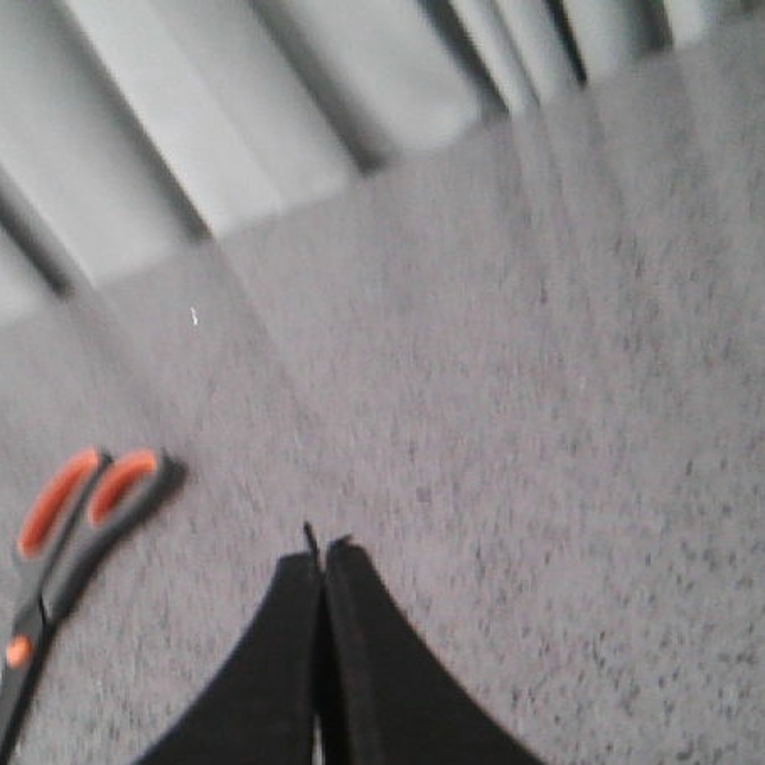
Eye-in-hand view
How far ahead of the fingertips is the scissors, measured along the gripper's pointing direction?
0.247 metres
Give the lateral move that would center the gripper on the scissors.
left 0.105 metres
